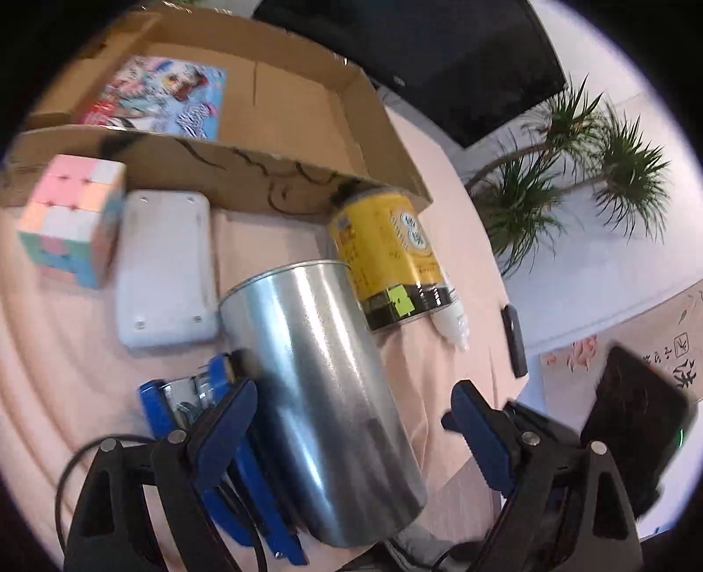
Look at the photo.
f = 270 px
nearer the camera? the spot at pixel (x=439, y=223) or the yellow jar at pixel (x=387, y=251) The yellow jar at pixel (x=387, y=251) is nearer the lens.
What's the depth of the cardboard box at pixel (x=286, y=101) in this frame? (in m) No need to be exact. Depth: 0.31 m.
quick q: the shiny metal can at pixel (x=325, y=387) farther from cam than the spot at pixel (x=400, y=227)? no
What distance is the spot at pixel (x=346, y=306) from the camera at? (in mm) About 148 mm from the camera.
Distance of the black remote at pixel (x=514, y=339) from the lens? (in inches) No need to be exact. Estimated at 21 in.
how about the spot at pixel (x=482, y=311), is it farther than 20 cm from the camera yes
